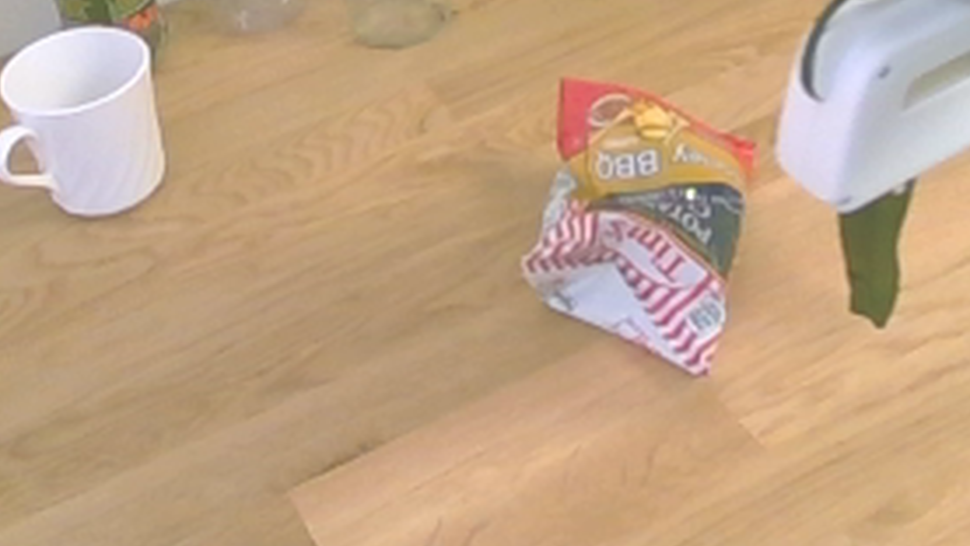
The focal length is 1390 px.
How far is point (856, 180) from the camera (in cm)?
51.8
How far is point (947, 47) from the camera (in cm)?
50.7
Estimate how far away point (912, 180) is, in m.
0.555
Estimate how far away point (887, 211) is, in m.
0.559
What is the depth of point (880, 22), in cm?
49.6
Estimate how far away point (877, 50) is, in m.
0.489
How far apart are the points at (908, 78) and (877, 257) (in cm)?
11.2
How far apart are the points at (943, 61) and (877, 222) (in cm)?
8.6
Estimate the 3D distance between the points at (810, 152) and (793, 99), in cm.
2.1
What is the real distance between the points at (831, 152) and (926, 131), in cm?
4.4
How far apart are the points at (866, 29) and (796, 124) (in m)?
0.048
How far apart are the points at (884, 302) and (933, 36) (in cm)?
15.2
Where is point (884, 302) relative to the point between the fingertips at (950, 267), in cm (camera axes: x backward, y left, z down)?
3.1, 3.9, 1.1
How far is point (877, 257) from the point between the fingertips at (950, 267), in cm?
6.7
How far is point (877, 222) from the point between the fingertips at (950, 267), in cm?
8.5
